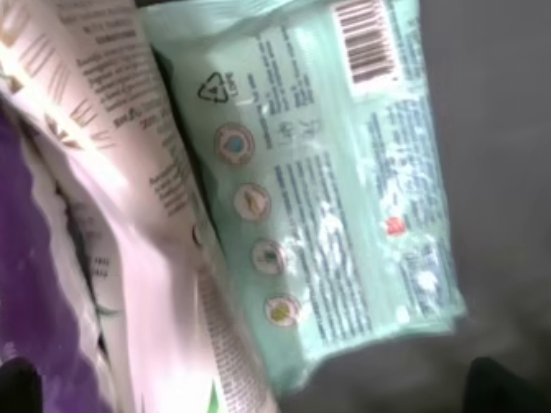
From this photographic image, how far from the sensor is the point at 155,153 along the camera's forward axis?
12.6 centimetres

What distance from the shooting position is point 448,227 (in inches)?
7.32

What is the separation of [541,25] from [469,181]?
6.0 cm

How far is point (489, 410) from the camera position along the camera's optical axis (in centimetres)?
7.9

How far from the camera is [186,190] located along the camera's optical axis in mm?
132

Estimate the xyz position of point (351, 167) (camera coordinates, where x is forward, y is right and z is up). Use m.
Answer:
(0.174, 0.024, 0.013)

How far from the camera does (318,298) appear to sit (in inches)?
7.14

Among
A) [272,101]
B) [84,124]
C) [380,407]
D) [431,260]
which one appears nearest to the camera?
[84,124]

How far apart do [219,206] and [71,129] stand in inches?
2.49

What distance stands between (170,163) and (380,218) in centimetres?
7.9

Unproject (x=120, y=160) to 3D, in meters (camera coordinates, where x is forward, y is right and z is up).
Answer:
(0.120, -0.035, 0.011)

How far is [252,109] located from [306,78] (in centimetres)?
1.9

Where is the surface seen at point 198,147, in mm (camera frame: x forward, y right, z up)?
(167, -25, 19)

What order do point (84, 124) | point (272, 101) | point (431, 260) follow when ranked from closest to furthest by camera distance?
point (84, 124) < point (272, 101) < point (431, 260)

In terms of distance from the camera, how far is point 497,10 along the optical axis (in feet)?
0.618

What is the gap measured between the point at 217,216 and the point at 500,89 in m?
0.111

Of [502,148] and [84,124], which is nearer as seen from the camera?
[84,124]

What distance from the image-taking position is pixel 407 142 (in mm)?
175

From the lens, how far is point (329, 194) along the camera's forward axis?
17.5 centimetres

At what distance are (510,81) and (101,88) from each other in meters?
0.146

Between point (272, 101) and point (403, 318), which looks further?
point (403, 318)

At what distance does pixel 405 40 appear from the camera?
17.1cm
